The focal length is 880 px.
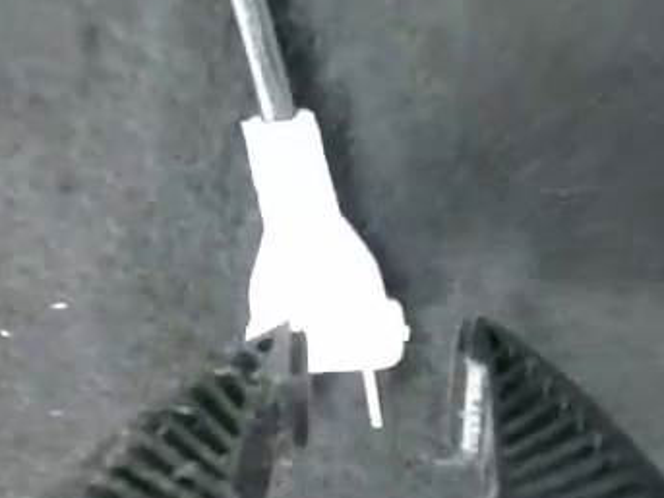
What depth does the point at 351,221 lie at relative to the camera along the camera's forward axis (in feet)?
0.428

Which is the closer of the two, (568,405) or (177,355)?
(568,405)

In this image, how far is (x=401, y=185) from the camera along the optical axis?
0.126 m

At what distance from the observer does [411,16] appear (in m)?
0.113

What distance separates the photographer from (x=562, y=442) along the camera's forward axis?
10.2 cm

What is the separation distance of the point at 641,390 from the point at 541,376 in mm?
37

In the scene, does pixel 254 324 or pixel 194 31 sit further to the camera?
pixel 254 324

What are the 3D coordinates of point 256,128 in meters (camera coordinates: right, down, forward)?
(-0.010, -0.017, 0.122)

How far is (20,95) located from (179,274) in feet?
0.114

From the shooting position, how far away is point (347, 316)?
0.131 m

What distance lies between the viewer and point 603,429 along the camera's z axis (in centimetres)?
10.5

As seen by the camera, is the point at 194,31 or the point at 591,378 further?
the point at 591,378

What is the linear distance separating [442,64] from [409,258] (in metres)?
0.031

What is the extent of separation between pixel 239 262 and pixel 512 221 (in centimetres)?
4.2

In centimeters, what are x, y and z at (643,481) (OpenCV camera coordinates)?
(3.5, 2.6, 9.7)

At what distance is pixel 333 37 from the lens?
0.116 meters

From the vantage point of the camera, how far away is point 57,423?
15.9 cm
